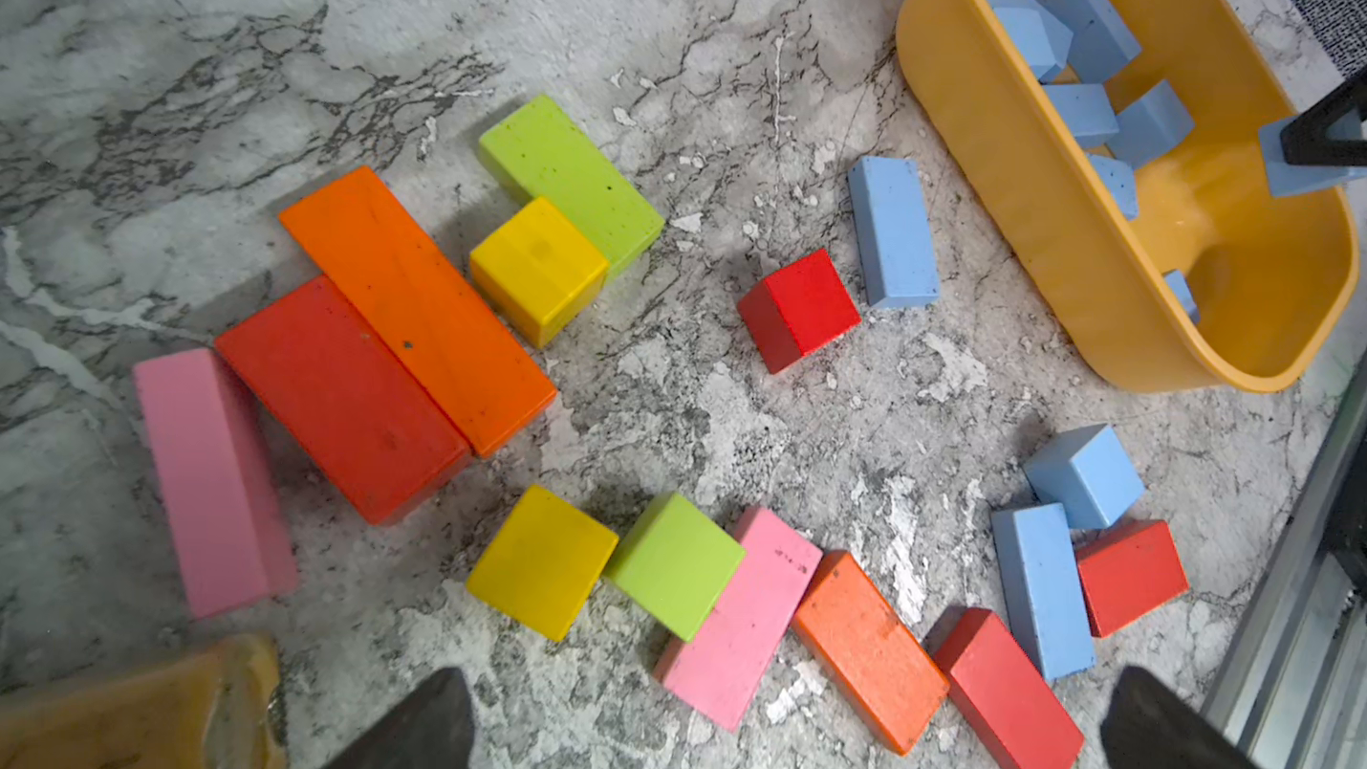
> Would someone who claims the blue cube at x=1085, y=475 lies left of the image centre be mistaken?
Yes.
> In standard pixel coordinates, does the blue cube at x=1085, y=475 have a smaller x-coordinate than the red cube at x=798, y=308?
No.
> If air were blown at the yellow bin at x=1264, y=252 from the outside inward toward the photo's middle, which way would the yellow bin at x=1264, y=252 be pushed, right or left?
Left.
